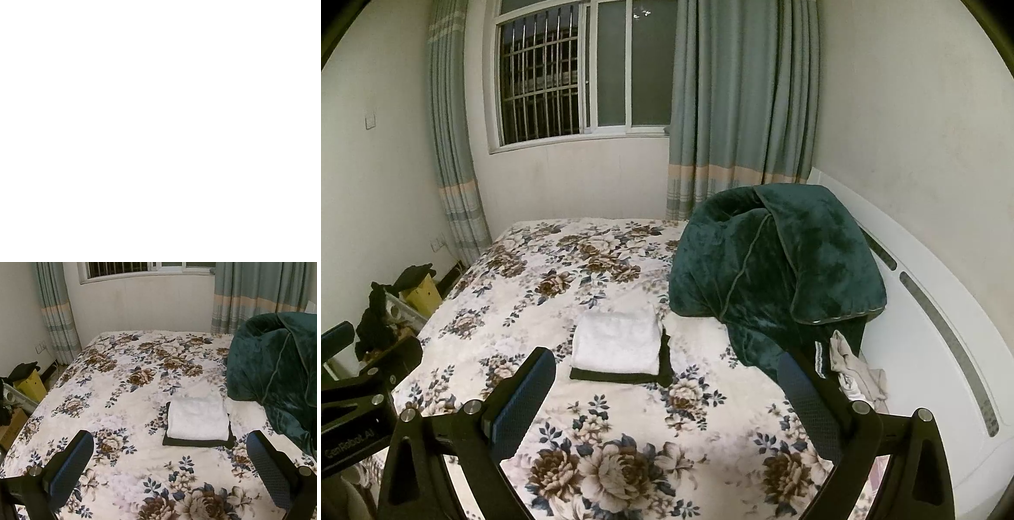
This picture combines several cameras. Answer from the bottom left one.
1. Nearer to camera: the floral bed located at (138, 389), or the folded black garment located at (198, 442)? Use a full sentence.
Between the floral bed located at (138, 389) and the folded black garment located at (198, 442), the one more in the foreground is the folded black garment.
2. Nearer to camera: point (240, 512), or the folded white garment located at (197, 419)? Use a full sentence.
Between point (240, 512) and the folded white garment located at (197, 419), the one more in the foreground is point (240, 512).
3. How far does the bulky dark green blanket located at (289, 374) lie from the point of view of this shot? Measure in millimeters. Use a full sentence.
The bulky dark green blanket located at (289, 374) sits 616 millimeters from the camera.
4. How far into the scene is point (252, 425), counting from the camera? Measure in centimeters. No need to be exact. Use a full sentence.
The camera sees point (252, 425) at a depth of 62 centimeters.
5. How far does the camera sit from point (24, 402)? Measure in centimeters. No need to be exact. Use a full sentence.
Along the camera's viewing axis, point (24, 402) is 108 centimeters out.
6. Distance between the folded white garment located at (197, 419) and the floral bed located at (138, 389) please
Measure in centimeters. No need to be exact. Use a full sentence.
A string stretched from the folded white garment located at (197, 419) to the floral bed located at (138, 389) would measure 33 centimeters.
